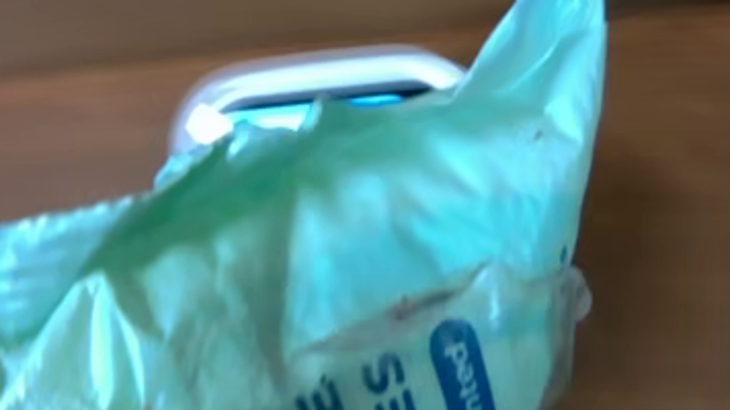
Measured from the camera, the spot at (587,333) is 0.22 meters away.
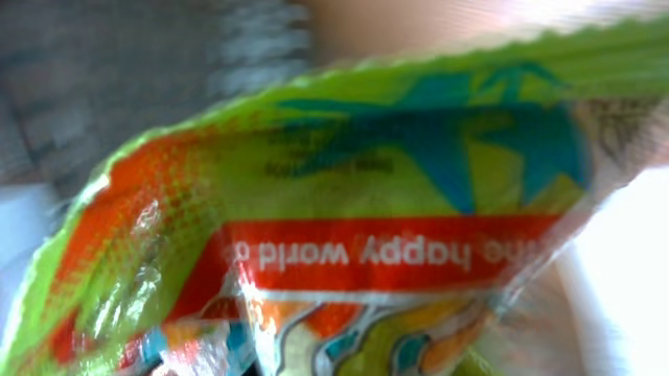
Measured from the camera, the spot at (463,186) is 0.04 meters away.
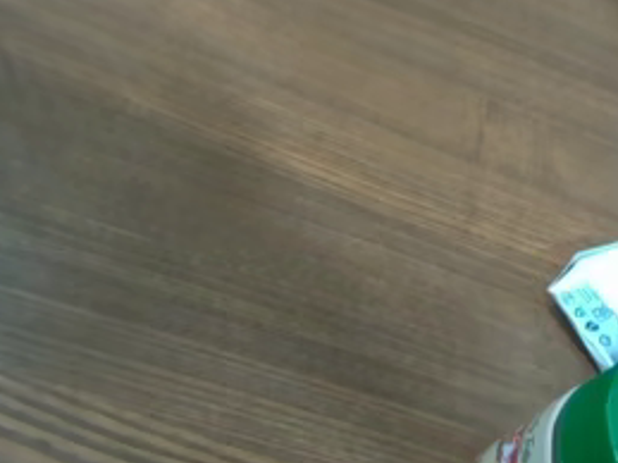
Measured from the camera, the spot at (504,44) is 0.43 meters away.
